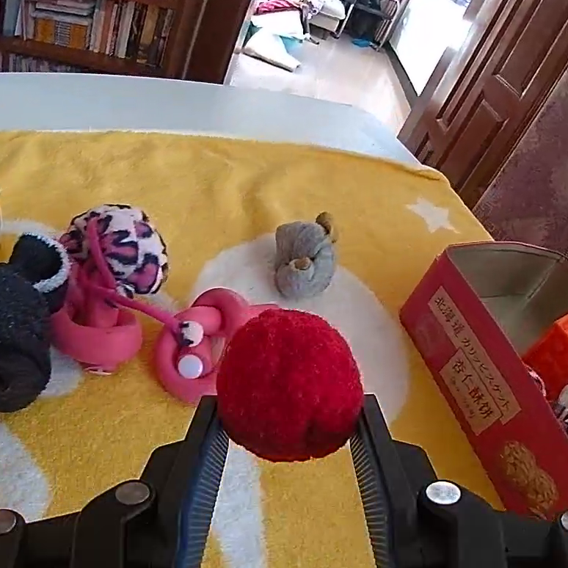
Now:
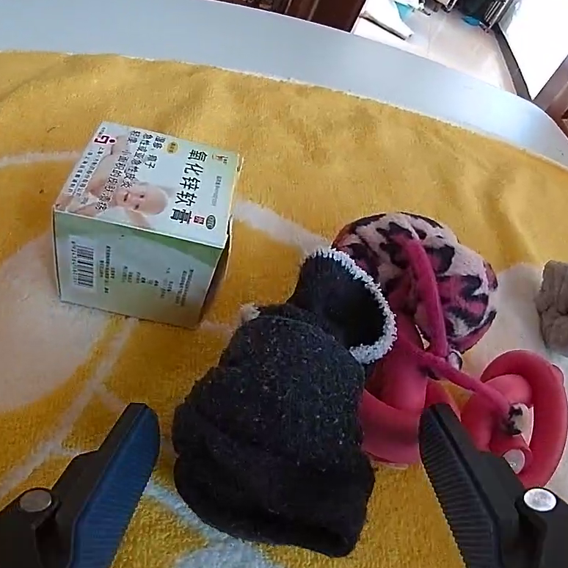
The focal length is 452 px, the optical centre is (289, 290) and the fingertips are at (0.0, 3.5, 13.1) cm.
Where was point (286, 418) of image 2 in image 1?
out of view
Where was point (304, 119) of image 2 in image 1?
[92, 157]
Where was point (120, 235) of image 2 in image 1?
out of view
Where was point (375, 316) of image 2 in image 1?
[57, 265]
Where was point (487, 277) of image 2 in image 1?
[137, 230]
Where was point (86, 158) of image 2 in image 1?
out of view
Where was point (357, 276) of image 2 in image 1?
[51, 245]
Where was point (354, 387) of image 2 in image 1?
[32, 302]
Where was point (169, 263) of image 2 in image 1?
out of view
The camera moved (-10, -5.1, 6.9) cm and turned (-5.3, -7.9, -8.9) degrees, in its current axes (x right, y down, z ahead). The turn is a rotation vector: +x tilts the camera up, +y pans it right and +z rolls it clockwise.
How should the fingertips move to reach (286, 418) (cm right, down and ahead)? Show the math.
Same point in image 1: out of view, so can't triangulate
Depth by eye ≈ 9.7 cm
Right of the camera = (x - centre x) × depth / focal length = (286 - 289) × 9.7 / 452 = -0.1 cm
Down from the camera = (y - centre y) × depth / focal length = (418 - 290) × 9.7 / 452 = 2.7 cm
From the fingertips = (right, down, depth) - fingertips = (-0.1, 2.7, 9.7) - (0.0, 3.5, 13.1) = (-0.1, -0.8, -3.4) cm
Is that point where the fingertips would close? maybe
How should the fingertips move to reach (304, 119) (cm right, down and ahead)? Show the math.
Same point in image 1: (92, 157)
Lens distortion: too large to triangulate
Depth by eye ≈ 25.7 cm
Right of the camera ≈ 0.9 cm
Down from the camera ≈ -10.2 cm
From the fingertips = (right, down, depth) - fingertips = (0.9, -10.2, 25.7) - (0.0, 3.5, 13.1) = (0.9, -13.7, 12.6) cm
Is that point where the fingertips would close? no
